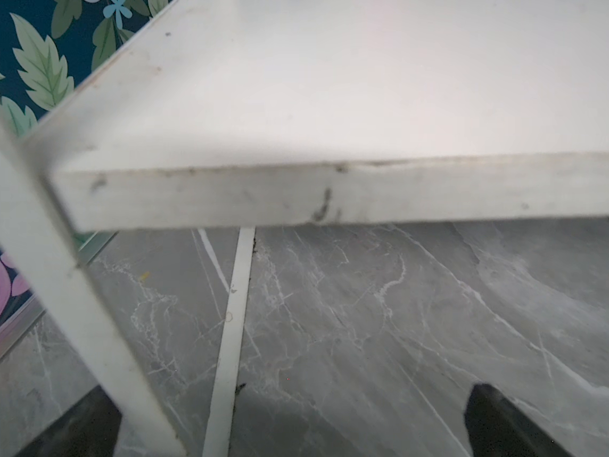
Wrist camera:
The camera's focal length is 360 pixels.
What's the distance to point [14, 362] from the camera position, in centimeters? 21.2 centimeters.
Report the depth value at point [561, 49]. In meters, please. 0.083 meters.
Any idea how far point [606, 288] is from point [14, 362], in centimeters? 36.5 centimeters.
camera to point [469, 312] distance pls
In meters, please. 0.226 meters.
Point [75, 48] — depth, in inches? 12.1 inches.
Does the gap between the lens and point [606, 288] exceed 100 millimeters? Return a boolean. True
